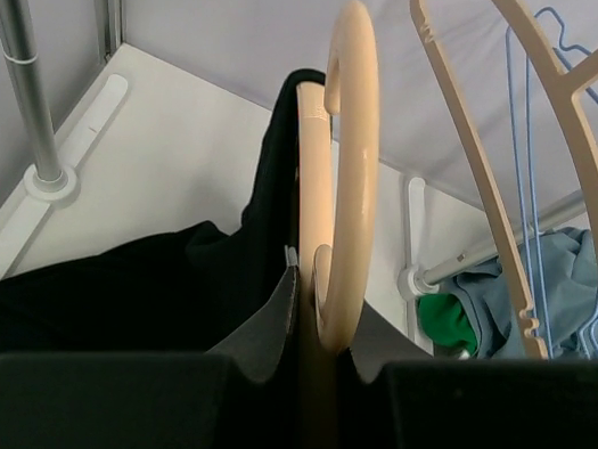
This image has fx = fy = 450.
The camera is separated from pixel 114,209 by 59 cm.
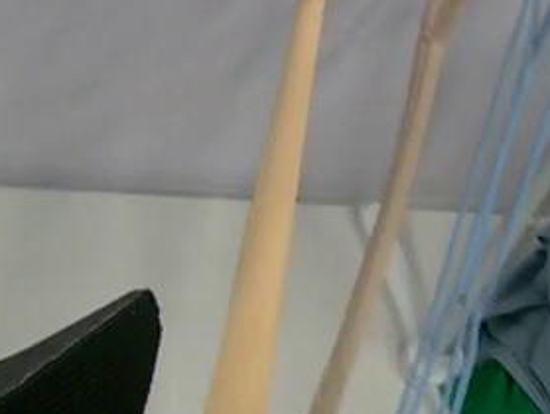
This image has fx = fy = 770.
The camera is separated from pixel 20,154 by 77 cm.
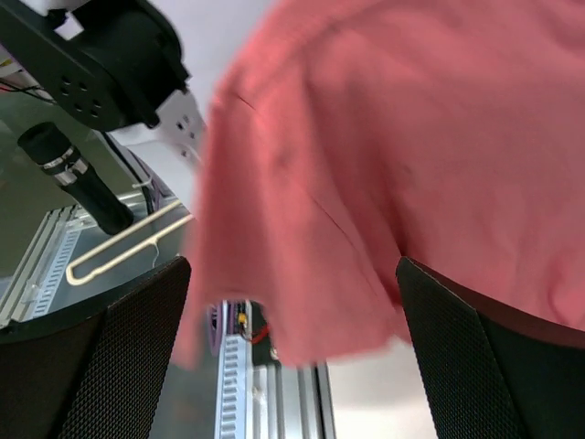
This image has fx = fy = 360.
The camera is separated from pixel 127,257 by 67 cm.
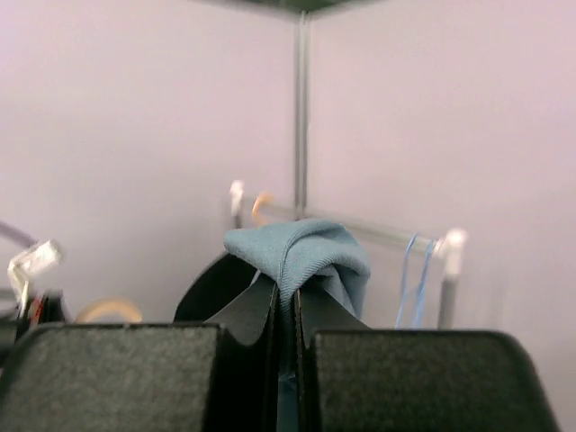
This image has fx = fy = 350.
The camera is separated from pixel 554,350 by 62 cm.
